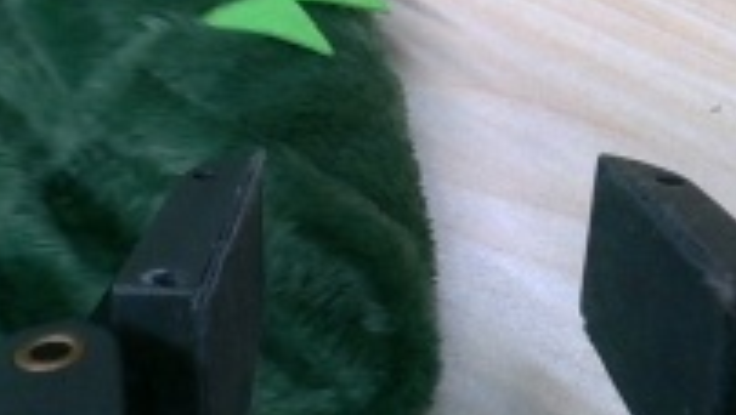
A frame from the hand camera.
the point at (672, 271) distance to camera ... 8.0 cm
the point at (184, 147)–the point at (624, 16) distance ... 10.8 cm
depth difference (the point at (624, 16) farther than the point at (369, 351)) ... 5.4 cm
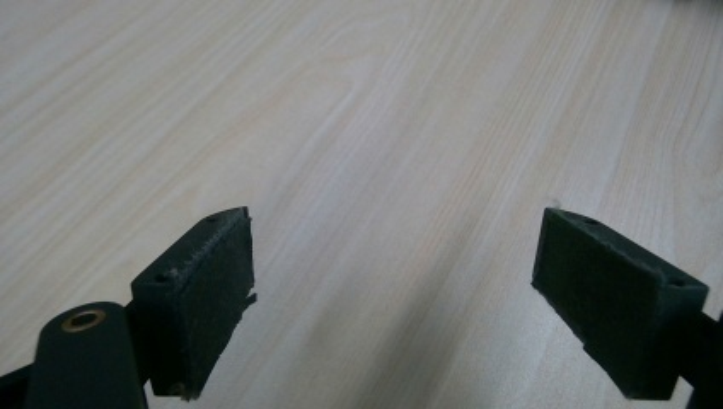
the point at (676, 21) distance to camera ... 20.1 cm
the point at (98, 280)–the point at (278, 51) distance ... 13.7 cm
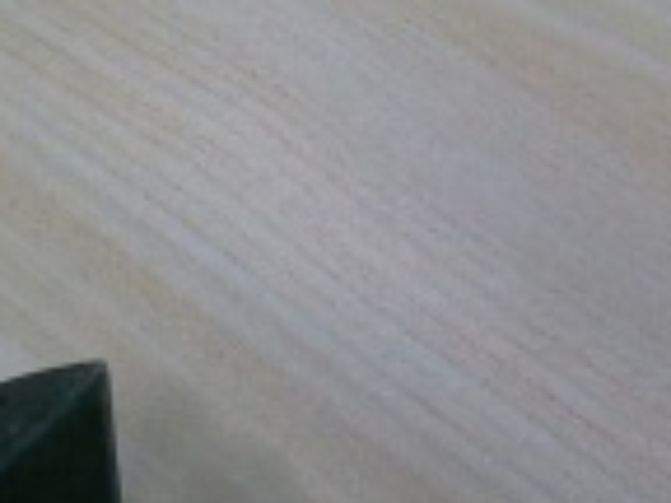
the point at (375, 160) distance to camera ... 12.4 cm
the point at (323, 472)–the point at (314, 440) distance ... 0.4 cm
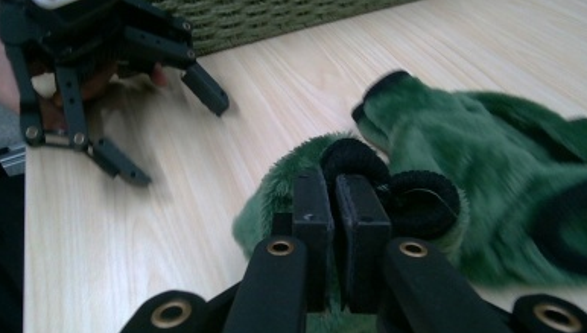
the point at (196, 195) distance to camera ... 22.5 cm
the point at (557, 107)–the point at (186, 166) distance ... 29.1 cm
